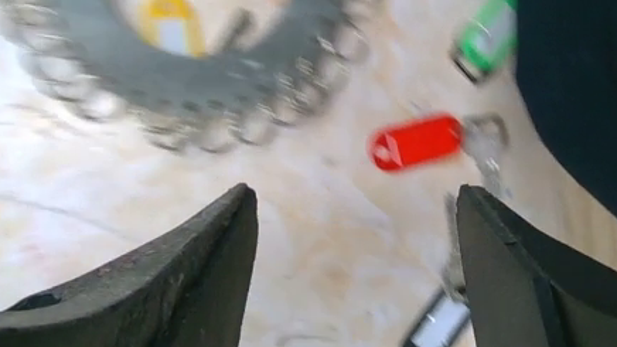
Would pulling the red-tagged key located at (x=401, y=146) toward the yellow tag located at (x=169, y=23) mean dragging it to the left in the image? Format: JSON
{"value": "yes"}

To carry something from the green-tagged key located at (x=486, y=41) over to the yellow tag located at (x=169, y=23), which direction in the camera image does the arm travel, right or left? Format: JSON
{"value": "left"}

